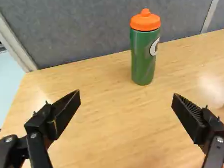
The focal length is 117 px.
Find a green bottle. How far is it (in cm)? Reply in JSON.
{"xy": [144, 49], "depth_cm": 28.6}
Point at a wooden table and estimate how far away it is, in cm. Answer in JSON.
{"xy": [102, 142], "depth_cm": 26.3}
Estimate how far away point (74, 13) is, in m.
0.41
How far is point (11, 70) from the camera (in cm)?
158.5
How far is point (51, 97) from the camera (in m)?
0.36
